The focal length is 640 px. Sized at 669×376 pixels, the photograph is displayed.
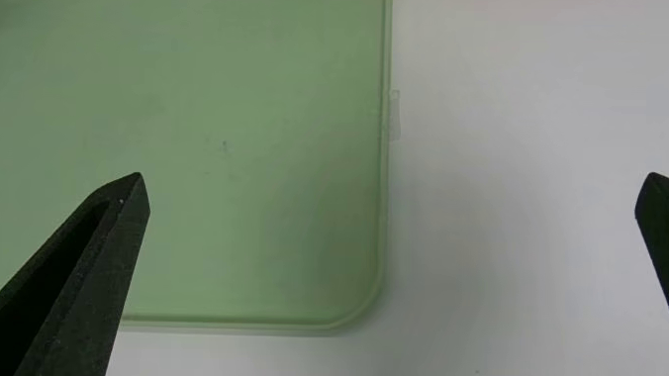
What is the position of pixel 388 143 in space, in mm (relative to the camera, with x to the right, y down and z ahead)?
(31, -25, 371)

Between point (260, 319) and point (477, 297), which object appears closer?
point (477, 297)

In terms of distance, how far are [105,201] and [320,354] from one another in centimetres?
25.8

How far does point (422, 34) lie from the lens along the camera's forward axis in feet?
1.262

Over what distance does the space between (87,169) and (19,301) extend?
1.243ft

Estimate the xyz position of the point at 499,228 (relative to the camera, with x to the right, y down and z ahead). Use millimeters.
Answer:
(86, 21, 336)

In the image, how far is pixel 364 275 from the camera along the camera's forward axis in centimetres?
35.3

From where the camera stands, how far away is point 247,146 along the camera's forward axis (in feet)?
1.318

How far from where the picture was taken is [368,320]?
13.59 inches

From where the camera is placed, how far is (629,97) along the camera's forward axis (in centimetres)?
33.3

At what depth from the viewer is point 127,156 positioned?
432 millimetres

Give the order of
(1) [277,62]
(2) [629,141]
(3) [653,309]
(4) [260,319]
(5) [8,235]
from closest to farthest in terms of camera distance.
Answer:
(3) [653,309], (2) [629,141], (4) [260,319], (1) [277,62], (5) [8,235]

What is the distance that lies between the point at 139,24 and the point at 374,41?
7.07 inches

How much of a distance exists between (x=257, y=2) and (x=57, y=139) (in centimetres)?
17.2

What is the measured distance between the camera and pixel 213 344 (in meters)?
0.371

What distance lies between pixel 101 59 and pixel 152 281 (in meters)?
0.173

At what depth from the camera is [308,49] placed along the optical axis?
407 mm

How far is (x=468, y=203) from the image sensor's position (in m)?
0.345

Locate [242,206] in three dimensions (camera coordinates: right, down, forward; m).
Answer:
(-0.055, 0.012, 0.391)

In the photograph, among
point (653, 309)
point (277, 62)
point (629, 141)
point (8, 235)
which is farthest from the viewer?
point (8, 235)

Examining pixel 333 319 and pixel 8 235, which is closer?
pixel 333 319

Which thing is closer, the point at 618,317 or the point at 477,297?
the point at 618,317

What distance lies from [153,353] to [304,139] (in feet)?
0.520
